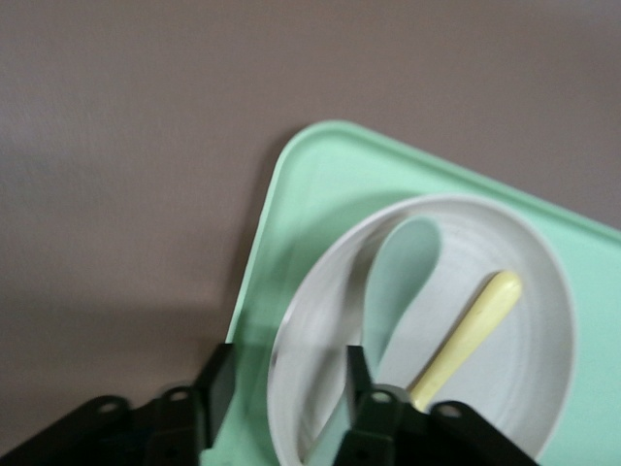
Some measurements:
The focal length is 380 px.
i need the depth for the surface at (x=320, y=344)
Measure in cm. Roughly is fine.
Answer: 20 centimeters
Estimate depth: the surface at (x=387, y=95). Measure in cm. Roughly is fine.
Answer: 22 centimeters
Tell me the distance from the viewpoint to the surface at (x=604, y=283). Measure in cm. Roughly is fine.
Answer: 27 centimeters
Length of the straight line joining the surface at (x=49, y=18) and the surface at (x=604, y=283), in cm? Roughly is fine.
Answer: 36 centimeters
